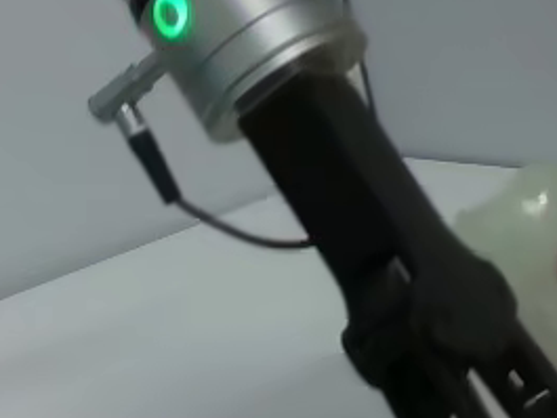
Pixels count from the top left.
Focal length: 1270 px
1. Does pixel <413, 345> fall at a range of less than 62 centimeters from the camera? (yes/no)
Yes
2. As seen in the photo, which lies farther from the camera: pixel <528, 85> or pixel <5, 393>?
Pixel <528, 85> is deeper.
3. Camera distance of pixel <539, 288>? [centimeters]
Roughly 60.3 centimeters.
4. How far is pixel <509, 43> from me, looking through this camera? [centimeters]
I'd estimate 87.7 centimeters.
